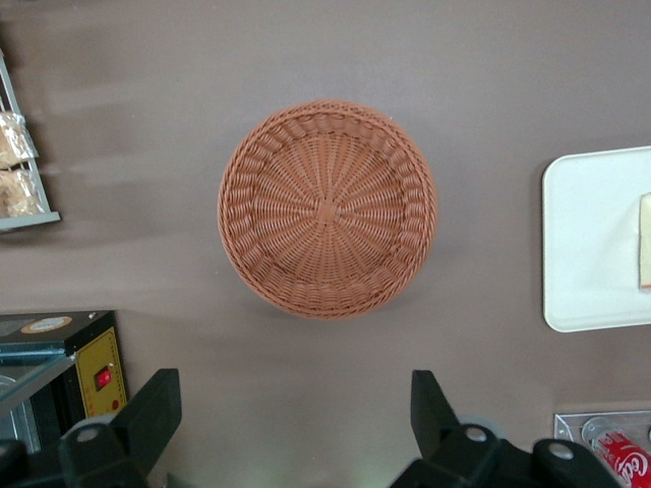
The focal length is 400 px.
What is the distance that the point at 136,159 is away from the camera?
574 mm

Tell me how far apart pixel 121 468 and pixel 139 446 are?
3.3cm

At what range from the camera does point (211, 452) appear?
2.189 ft

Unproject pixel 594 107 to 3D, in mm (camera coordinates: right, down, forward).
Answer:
(371, -198, 546)

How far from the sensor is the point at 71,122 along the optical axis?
1.857ft

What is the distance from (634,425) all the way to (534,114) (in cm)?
51.9

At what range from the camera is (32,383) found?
444 mm

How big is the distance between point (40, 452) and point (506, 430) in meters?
0.698

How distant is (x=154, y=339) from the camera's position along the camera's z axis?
62.9 centimetres

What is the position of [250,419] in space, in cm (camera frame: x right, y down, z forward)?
(-12.9, 28.3, 65.3)

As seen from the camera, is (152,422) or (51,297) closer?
(152,422)

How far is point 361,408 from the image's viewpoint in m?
0.644

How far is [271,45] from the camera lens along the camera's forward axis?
539mm

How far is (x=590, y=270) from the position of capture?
58.9 cm

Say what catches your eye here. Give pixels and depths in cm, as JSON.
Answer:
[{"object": "tray", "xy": [595, 245], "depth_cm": 58.1}]

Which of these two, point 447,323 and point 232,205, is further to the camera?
point 447,323

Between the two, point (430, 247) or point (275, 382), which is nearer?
point (430, 247)

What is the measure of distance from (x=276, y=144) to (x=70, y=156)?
309 mm
